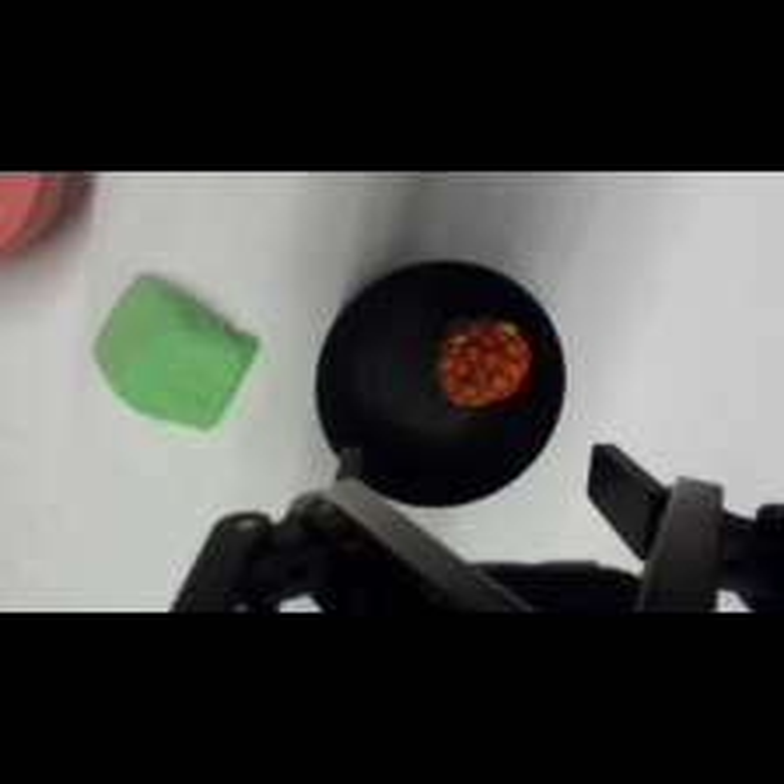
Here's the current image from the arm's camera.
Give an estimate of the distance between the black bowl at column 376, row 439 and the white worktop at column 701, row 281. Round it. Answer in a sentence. The Euclidean distance from the black bowl to the white worktop measures 30 centimeters.
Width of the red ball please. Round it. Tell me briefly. In reality, the red ball is 7 centimeters wide.
